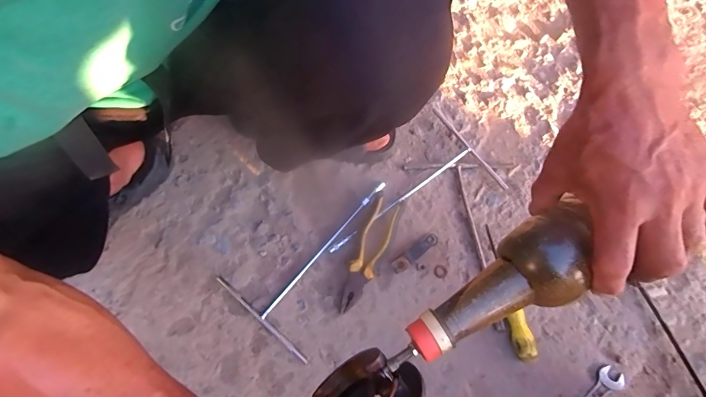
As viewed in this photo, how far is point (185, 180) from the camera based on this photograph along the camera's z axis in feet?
2.051

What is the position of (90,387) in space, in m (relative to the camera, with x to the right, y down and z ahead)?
(-0.205, 0.148, 0.287)

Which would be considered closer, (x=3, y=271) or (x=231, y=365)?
(x=3, y=271)

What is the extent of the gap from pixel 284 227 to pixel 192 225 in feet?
0.496

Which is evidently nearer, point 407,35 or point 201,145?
point 407,35

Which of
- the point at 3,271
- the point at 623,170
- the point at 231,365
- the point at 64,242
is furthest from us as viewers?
the point at 231,365

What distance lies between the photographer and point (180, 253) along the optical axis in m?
0.589

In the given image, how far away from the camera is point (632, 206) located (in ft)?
0.797

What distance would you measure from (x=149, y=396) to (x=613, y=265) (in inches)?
14.62

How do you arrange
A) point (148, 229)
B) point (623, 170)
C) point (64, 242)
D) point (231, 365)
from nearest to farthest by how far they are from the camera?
1. point (623, 170)
2. point (64, 242)
3. point (231, 365)
4. point (148, 229)

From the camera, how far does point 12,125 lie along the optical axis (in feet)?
0.824

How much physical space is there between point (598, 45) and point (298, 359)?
20.03 inches

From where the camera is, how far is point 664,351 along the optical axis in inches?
21.63

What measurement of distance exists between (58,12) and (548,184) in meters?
0.345

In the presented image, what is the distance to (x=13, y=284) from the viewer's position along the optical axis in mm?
290

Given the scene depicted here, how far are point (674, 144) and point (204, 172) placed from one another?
1.995ft

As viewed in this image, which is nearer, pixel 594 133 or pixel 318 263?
pixel 594 133

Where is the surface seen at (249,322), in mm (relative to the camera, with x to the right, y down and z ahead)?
(-158, 189, 560)

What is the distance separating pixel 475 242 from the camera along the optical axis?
0.591m

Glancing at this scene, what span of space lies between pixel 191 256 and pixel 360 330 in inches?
11.58

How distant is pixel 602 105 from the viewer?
0.828 ft

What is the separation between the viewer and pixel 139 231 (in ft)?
1.972

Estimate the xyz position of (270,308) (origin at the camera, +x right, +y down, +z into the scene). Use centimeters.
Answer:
(-12.6, 16.9, 56.4)
